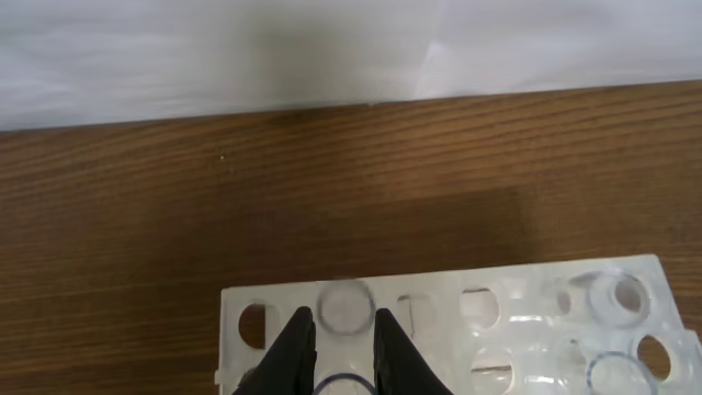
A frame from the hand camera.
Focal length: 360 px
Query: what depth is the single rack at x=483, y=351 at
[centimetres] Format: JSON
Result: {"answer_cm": 13.3}
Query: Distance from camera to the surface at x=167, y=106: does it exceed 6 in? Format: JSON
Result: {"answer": true}
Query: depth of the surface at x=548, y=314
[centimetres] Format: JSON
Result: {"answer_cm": 13.7}
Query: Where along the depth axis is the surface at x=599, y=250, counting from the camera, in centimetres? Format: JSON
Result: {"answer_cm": 23.7}
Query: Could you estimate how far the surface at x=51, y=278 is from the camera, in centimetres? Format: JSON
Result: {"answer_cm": 23.2}
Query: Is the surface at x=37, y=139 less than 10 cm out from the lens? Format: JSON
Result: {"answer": false}
